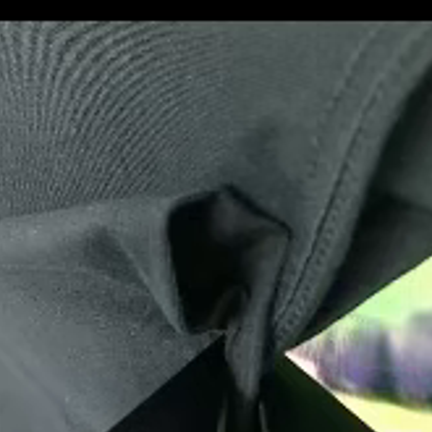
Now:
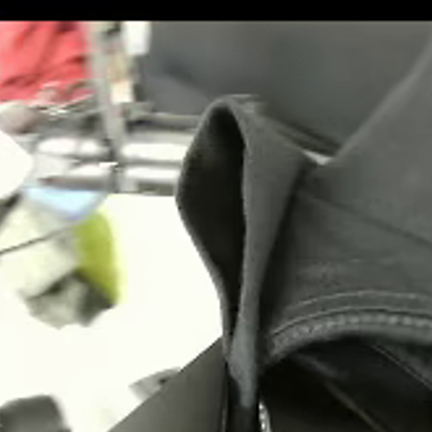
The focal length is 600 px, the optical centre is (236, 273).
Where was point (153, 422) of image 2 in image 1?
on the gripper
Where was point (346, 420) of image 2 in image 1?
on the gripper
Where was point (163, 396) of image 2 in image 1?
on the gripper
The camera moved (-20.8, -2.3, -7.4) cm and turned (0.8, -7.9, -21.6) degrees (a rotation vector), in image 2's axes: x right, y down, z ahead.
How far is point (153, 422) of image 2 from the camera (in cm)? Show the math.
In image 1: it moves with the camera, so can't triangulate
Depth by eye ≈ 13.4 cm
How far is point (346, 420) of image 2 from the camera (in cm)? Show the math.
In image 1: it moves with the camera, so can't triangulate
Depth by eye ≈ 13.6 cm
